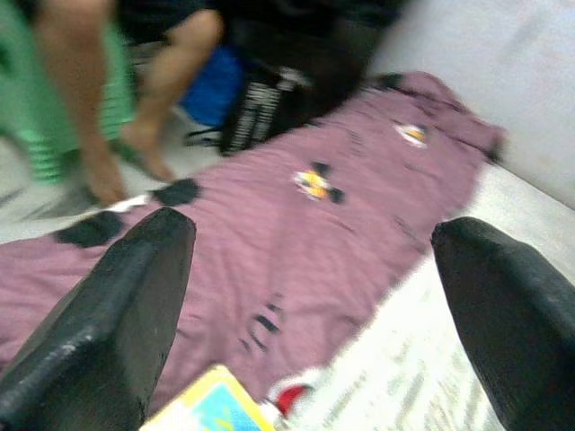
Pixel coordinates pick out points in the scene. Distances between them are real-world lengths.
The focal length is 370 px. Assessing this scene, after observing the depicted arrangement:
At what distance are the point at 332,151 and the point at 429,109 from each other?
0.497 m

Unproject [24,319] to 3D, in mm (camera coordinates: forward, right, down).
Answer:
(377, -269, 112)

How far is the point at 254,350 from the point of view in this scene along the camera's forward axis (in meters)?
0.456

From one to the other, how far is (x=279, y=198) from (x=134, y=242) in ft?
2.054

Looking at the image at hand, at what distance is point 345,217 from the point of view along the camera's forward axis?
0.713m

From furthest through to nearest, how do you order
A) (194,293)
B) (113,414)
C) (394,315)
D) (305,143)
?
(305,143)
(394,315)
(194,293)
(113,414)

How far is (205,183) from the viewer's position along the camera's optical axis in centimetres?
66.6

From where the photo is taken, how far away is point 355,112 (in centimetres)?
106.1

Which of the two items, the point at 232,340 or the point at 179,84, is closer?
the point at 232,340

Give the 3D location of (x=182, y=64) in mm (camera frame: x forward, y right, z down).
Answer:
(954, -271, -381)

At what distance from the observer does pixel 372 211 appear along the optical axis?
75.4 cm

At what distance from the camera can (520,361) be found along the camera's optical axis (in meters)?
0.067

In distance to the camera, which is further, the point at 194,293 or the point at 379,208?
the point at 379,208

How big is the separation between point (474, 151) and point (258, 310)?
91.9cm

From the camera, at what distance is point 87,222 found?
52.3 centimetres

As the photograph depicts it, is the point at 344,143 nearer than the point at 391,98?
Yes

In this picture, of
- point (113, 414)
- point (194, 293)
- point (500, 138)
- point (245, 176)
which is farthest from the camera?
point (500, 138)

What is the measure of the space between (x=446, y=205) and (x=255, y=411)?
2.155 ft

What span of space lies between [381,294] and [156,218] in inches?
22.09

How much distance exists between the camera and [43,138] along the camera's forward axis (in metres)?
0.988

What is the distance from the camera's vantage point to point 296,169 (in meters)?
0.791

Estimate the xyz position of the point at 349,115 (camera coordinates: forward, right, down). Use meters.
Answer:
(1.036, 0.175, -0.269)

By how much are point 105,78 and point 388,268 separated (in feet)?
2.448
